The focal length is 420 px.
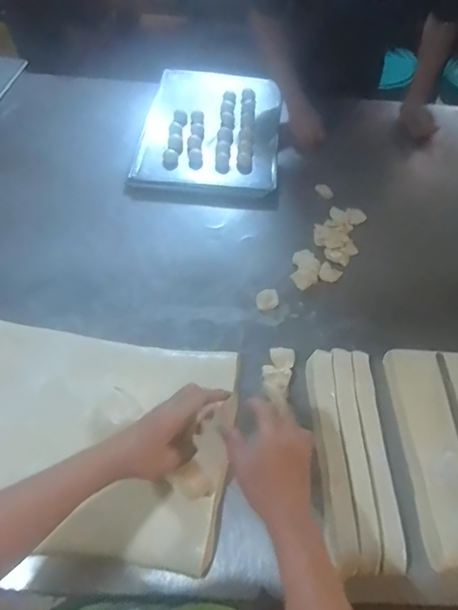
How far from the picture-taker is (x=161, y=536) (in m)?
0.613

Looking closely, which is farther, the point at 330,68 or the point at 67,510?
the point at 330,68

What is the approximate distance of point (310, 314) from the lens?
80.3 cm

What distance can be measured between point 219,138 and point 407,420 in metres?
0.758

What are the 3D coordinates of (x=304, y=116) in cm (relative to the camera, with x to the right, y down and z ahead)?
(21.2, -52.5, 111.3)

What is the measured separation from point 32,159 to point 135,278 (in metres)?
0.442

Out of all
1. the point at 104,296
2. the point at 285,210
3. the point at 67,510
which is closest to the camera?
the point at 67,510

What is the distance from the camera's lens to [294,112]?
111.4 centimetres

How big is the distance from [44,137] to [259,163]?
544mm

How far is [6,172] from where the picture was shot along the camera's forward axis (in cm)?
101.9

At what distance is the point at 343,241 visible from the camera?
864mm

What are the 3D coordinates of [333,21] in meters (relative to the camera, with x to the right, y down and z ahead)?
(0.258, -0.701, 0.964)

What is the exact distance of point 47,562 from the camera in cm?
61.1

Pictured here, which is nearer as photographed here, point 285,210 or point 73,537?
point 73,537

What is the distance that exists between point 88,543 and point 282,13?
1134 mm

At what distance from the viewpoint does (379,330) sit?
30.75 inches

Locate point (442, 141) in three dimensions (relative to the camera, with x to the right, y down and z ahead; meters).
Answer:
(0.596, -0.456, 1.093)

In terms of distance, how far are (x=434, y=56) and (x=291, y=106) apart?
40.7cm

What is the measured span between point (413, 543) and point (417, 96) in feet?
3.519

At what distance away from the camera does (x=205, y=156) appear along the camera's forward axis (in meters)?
0.987

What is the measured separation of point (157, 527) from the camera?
2.027 ft

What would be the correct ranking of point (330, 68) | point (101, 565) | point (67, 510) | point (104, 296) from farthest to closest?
point (330, 68), point (104, 296), point (101, 565), point (67, 510)
